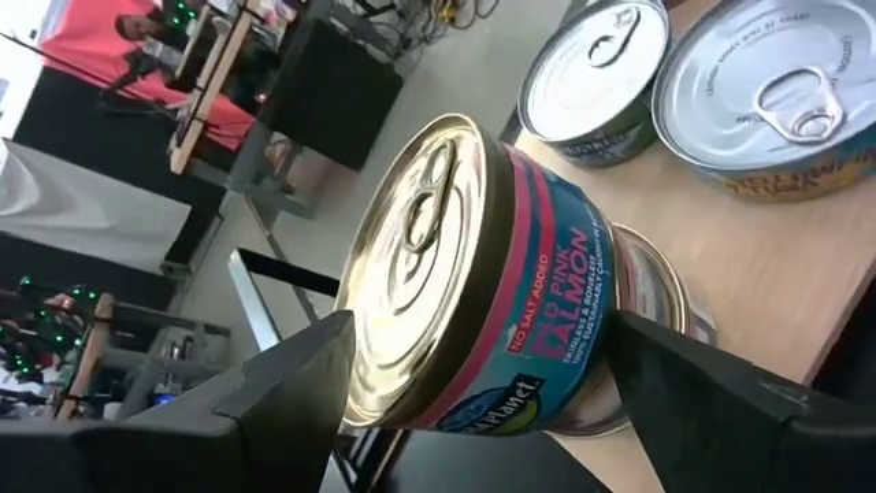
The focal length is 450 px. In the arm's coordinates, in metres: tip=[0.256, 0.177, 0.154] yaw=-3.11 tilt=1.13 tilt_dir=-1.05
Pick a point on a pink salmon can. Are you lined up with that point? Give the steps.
Pink salmon can: pixel (549, 274)
Going straight down, the gripper lands at: (482, 327)
Offset right in the picture ≈ 0.020 m
Offset up in the picture ≈ 0.006 m
Picture right, in the arm's axes = (cos(yaw), sin(yaw)) = (cos(-3.11), sin(-3.11)) = (-1.000, -0.032)
Picture up, in the arm's axes = (-sin(yaw), cos(yaw)) = (0.032, -1.000)
Move = offset right × picture right + offset up × picture up = 0.020 × (-1.000, -0.032) + 0.006 × (0.032, -1.000) = (-0.020, -0.007) m
Goal = tip + move = (0.256, 0.177) + (-0.020, -0.007) = (0.236, 0.170) m
Length of the move = √((-0.020)² + (-0.007)²) = 0.021 m
Lined up (within 0.02 m)? 0.021 ≥ 0.02, so no
